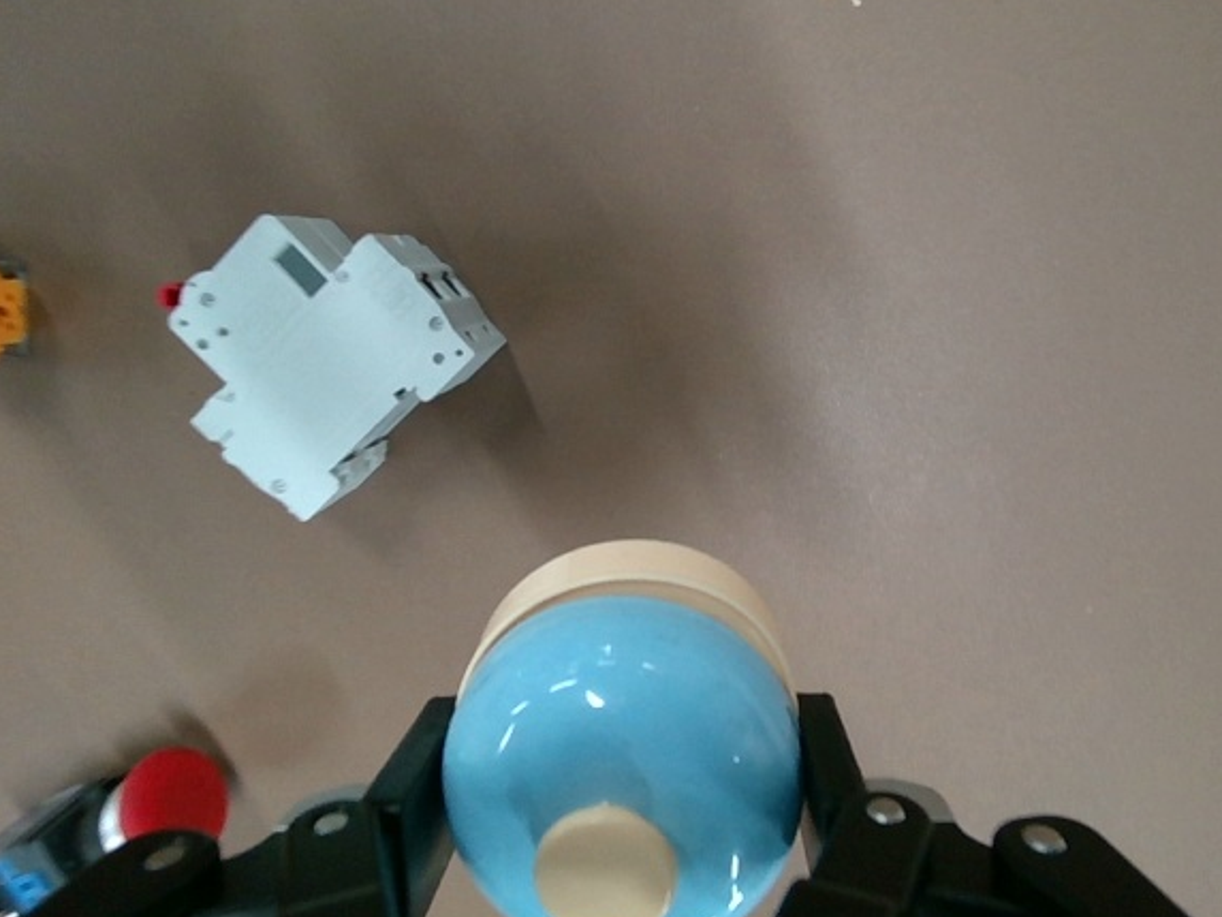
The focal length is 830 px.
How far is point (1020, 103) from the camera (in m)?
0.237
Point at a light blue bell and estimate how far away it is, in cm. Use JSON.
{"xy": [624, 736], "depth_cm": 11.7}
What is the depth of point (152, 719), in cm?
29.2
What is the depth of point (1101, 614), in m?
0.268
